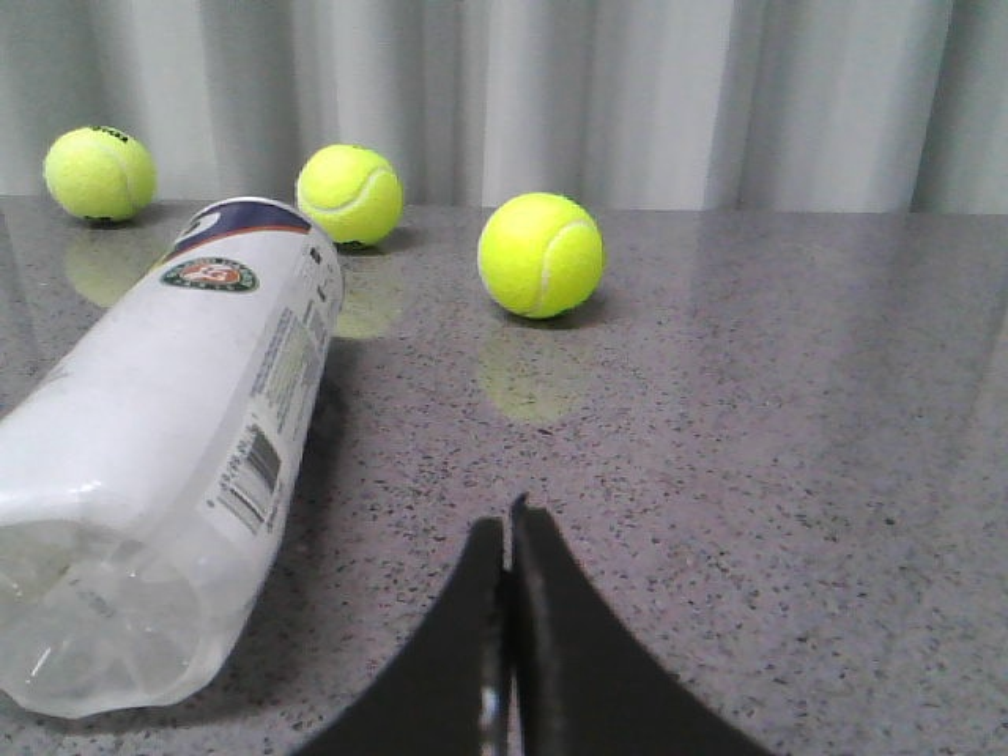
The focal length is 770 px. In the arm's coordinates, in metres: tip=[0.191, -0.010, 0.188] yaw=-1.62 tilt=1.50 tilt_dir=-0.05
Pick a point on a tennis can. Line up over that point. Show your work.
Tennis can: pixel (175, 459)
Spot straight below the gripper: below the picture
Gap right in the picture ≈ -0.077 m
Gap up in the picture ≈ 0.058 m
Picture right, in the arm's axes = (cos(yaw), sin(yaw)) = (cos(-1.62), sin(-1.62)) = (-0.049, -0.999)
Picture up, in the arm's axes = (-sin(yaw), cos(yaw)) = (0.999, -0.049)
Move = gap right * picture right + gap up * picture up = -0.077 * (-0.049, -0.999) + 0.058 * (0.999, -0.049) = (0.062, 0.074) m
New position = tip + move = (0.191, -0.010) + (0.062, 0.074) = (0.253, 0.064) m
Length of the move = sqrt(0.062^2 + 0.074^2) = 0.097 m
Already lined up (within 0.02 m)? 0.097 >= 0.02, so no
